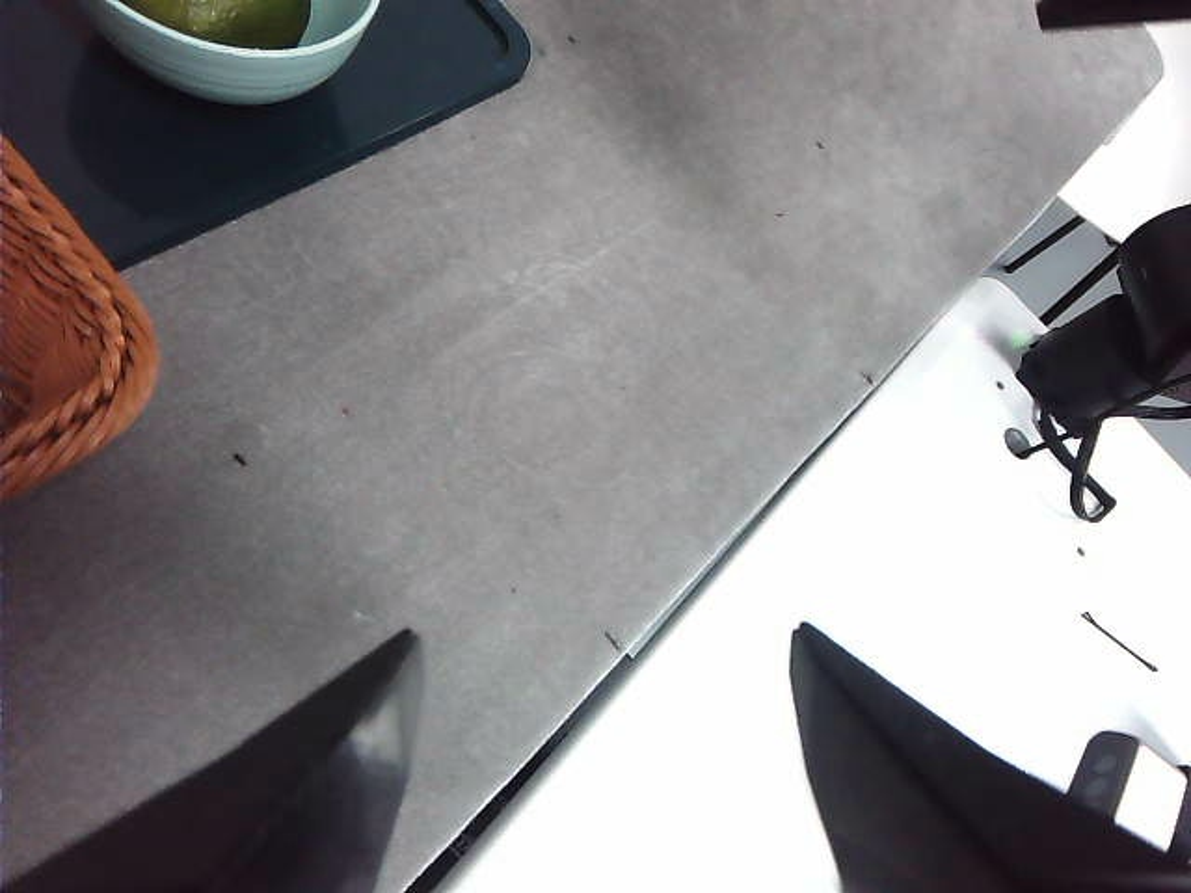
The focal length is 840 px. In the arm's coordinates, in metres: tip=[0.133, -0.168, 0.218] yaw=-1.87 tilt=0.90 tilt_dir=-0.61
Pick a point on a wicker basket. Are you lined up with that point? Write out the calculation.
Wicker basket: at (77, 330)
Spot straight below the gripper: (397, 792)
Error right in the picture ≈ -0.118 m
Error up in the picture ≈ 0.117 m
Picture right, in the arm's axes = (cos(yaw), sin(yaw)) = (cos(-1.87), sin(-1.87)) = (-0.295, -0.956)
Picture up, in the arm's axes = (-sin(yaw), cos(yaw)) = (0.956, -0.295)
Move = error right * picture right + error up * picture up = -0.118 * (-0.295, -0.956) + 0.117 * (0.956, -0.295) = (0.147, 0.078) m
Goal = tip + move = (0.133, -0.168) + (0.147, 0.078) = (0.280, -0.090) m
Length of the move = sqrt(0.147^2 + 0.078^2) = 0.166 m
Lined up (within 0.02 m)? 0.166 >= 0.02, so no
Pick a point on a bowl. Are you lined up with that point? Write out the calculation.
Bowl: at (237, 75)
Spot straight below the gripper: (397, 792)
Error right in the picture ≈ -0.097 m
Error up in the picture ≈ 0.247 m
Picture right, in the arm's axes = (cos(yaw), sin(yaw)) = (cos(-1.87), sin(-1.87)) = (-0.295, -0.956)
Picture up, in the arm's axes = (-sin(yaw), cos(yaw)) = (0.956, -0.295)
Move = error right * picture right + error up * picture up = -0.097 * (-0.295, -0.956) + 0.247 * (0.956, -0.295) = (0.265, 0.020) m
Goal = tip + move = (0.133, -0.168) + (0.265, 0.020) = (0.398, -0.148) m
Length of the move = sqrt(0.265^2 + 0.020^2) = 0.266 m
Lined up (within 0.02 m)? 0.266 >= 0.02, so no
